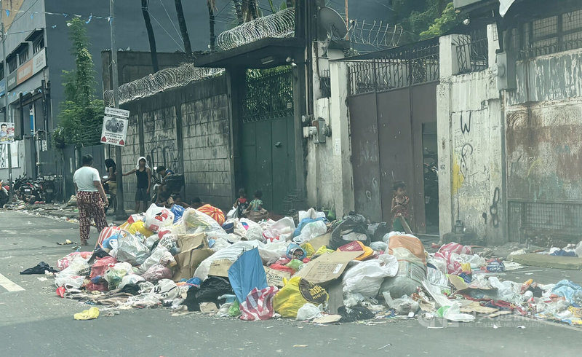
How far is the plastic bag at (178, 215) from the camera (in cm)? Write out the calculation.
Endpoints: (175, 204), (175, 222)
True size ≈ 31.0 cm
Size in pixels = 222 - 204 = 18 px
Focal length ≈ 690 px
Depth = focal length · true size / size in pixels = 690 · 31.0 / 18 = 1188.3 cm
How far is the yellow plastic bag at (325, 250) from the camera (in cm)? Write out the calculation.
Endpoints: (314, 254), (333, 249)
True size ≈ 24.8 cm
Size in pixels = √((333 - 314)² + (254 - 249)²) = 20 px
Depth = focal length · true size / size in pixels = 690 · 24.8 / 20 = 855.6 cm
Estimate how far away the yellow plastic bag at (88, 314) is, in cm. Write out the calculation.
Endpoints: (73, 316), (99, 311)
True size ≈ 26.3 cm
Size in pixels = √((99 - 73)² + (316 - 311)²) = 26 px
Depth = focal length · true size / size in pixels = 690 · 26.3 / 26 = 698.0 cm
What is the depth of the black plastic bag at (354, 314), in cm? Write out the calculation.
Endpoints: (338, 314), (372, 312)
True size ≈ 32.5 cm
Size in pixels = √((372 - 338)² + (314 - 312)²) = 34 px
Depth = focal length · true size / size in pixels = 690 · 32.5 / 34 = 659.6 cm
